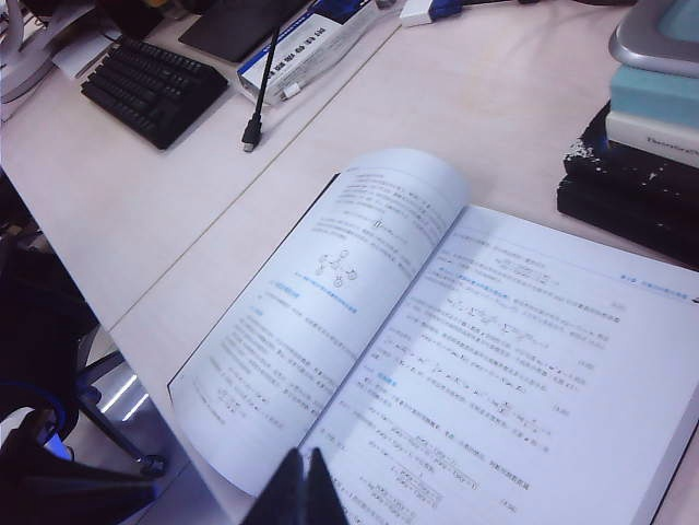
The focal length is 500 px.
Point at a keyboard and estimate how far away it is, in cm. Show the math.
Location: (153, 88)
Opposite edges: (126, 125), (177, 55)
Apparent span = √((177 - 126)² + (125 - 55)²) = 87 px
Actual span ≈ 13.4 cm
Distance = focal length · actual span / apparent span = 500 · 13.4 / 87 = 77.0 cm
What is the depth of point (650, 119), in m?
0.30
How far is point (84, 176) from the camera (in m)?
0.77
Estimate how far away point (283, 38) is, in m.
0.68
